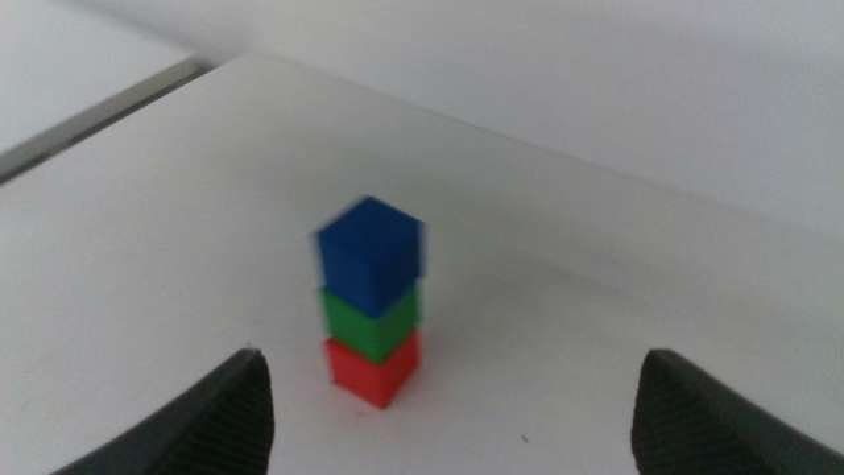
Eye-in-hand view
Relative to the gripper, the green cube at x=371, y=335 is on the left.
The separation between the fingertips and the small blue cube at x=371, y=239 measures 24.9 centimetres.
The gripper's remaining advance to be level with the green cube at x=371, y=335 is 24.8 centimetres.
